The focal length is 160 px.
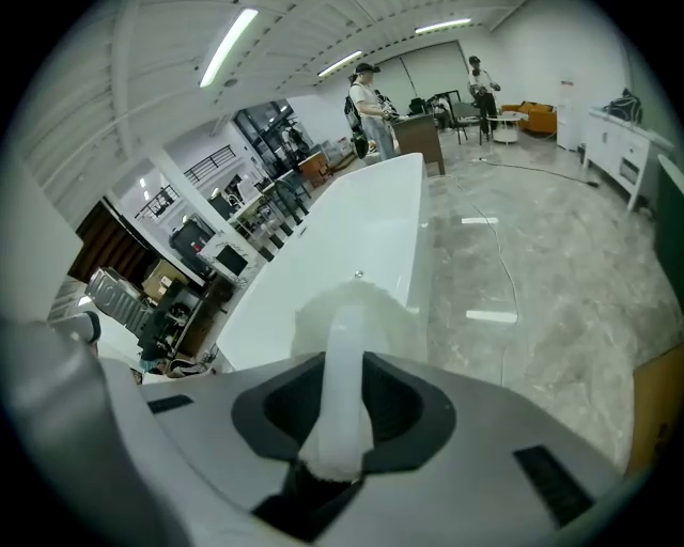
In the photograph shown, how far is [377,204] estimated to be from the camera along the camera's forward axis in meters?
1.24

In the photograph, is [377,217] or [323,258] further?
[377,217]

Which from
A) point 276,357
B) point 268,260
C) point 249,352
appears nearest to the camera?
point 249,352

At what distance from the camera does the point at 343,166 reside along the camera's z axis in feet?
13.09

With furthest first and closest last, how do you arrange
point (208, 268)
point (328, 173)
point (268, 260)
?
point (328, 173), point (208, 268), point (268, 260)

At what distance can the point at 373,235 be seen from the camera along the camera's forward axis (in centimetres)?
127.3

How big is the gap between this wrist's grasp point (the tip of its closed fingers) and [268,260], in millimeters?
808

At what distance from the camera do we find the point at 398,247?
1.08 m

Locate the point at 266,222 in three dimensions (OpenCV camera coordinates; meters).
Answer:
(-1.570, -1.029, 2.913)

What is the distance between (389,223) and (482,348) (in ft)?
3.48

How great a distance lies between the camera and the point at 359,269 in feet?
3.67

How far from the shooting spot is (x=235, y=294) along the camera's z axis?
218.6 cm

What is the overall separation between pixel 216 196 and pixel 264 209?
101.6 cm

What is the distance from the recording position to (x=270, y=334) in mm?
716

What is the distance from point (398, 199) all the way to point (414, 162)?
0.954 ft

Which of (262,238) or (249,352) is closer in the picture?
(249,352)

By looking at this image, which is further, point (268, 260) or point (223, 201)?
point (223, 201)

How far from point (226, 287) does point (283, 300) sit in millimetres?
2123

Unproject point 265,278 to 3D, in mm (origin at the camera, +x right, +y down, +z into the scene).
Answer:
(-394, 16, 740)

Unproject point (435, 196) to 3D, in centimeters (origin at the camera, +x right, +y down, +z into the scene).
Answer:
(90.3, -80.2, 142.7)

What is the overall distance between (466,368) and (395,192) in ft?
3.88

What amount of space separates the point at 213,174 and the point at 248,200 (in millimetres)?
6068

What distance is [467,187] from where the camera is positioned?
4.218 ft

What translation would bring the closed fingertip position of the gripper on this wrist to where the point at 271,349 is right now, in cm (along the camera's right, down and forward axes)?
(-35.3, 31.0, 59.4)

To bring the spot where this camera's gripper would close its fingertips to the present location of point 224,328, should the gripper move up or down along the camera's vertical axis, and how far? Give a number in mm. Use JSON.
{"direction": "down", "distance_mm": 187}

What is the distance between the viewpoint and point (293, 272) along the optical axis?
858mm

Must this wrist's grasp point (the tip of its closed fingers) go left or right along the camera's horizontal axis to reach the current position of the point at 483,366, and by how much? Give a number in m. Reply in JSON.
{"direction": "right", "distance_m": 0.616}
